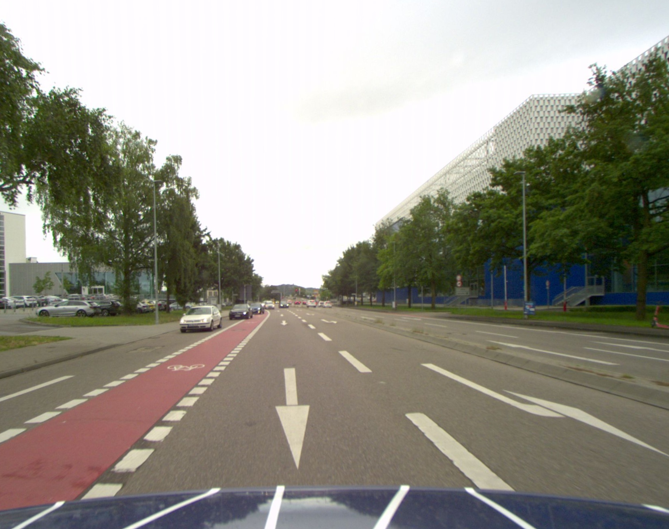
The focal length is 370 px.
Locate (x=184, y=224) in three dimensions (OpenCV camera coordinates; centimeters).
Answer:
(-1239, -328, 2900)

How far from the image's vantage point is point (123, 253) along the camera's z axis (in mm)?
25181

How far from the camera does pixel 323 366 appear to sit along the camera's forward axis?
8.94 meters

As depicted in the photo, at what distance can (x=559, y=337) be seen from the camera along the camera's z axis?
54.4 feet

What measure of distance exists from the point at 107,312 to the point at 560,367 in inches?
1286

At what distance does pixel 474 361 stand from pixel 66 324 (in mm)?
25768

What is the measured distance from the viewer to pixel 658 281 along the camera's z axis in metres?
63.6

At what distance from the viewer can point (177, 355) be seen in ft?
35.9

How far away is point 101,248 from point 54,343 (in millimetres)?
13510

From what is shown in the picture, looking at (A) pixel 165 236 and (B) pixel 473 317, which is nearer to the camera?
(A) pixel 165 236

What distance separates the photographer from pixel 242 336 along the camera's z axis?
16.5m

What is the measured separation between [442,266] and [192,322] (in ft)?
141

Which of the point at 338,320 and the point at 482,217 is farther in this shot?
the point at 482,217

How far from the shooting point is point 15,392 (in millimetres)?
6337

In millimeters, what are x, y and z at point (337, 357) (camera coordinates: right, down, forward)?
(11, 2633, 10339)

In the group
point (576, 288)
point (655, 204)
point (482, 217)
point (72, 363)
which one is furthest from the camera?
point (576, 288)

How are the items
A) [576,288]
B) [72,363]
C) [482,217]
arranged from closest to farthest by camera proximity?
[72,363] → [482,217] → [576,288]

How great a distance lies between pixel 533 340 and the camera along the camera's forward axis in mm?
15139

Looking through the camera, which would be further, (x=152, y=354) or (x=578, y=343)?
(x=578, y=343)

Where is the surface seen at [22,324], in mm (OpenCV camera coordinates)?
(-21610, 4020, 22150)

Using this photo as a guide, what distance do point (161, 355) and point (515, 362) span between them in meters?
9.94

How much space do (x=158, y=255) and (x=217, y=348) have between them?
56.7ft

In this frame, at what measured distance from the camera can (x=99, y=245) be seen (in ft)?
82.6
